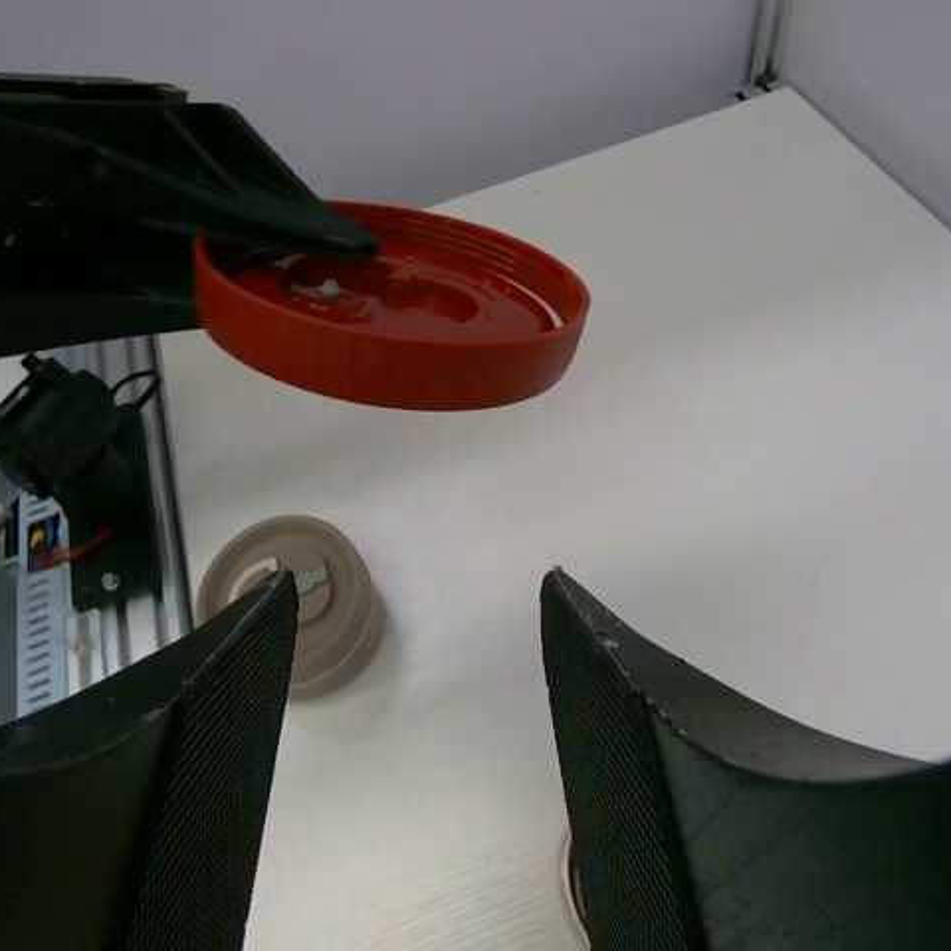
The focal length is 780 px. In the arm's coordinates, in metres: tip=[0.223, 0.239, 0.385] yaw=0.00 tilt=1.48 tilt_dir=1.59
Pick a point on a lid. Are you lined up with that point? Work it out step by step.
Lid: pixel (462, 317)
Where the gripper would land if lowered vertically: (510, 873)
Error right in the picture ≈ 0.008 m (measured parallel to the ground, though from here the point appears left of the landing spot)
Error up in the picture ≈ 0.107 m
Picture right, in the arm's axes = (cos(yaw), sin(yaw)) = (cos(0.00), sin(0.00)) = (1.000, 0.000)
Picture up, in the arm's axes = (-sin(yaw), cos(yaw)) = (0.000, 1.000)
Move = error right × picture right + error up × picture up = 0.008 × (1.000, 0.000) + 0.107 × (0.000, 1.000) = (0.008, 0.107) m
Target = tip + move = (0.223, 0.239) + (0.008, 0.107) = (0.231, 0.346) m
Distance to move = √(0.008² + 0.107²) = 0.107 m
Lined up (within 0.02 m)? 0.107 ≥ 0.02, so no
